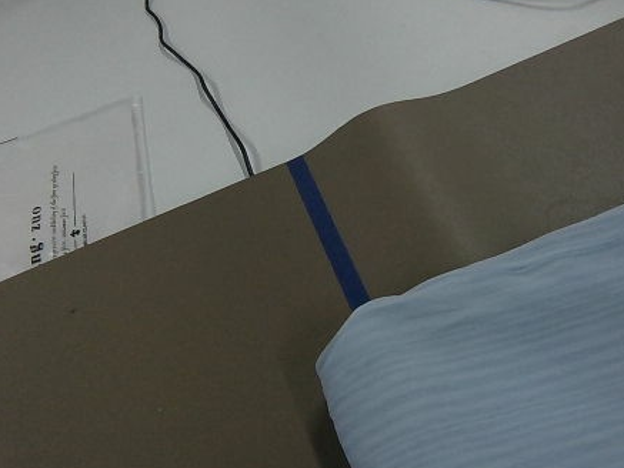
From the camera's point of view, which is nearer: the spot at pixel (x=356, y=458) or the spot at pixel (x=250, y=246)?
The spot at pixel (x=356, y=458)
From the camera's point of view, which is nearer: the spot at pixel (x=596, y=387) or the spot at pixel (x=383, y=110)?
The spot at pixel (x=596, y=387)
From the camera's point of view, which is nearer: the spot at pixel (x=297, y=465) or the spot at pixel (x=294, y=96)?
The spot at pixel (x=297, y=465)
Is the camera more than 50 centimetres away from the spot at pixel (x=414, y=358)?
No
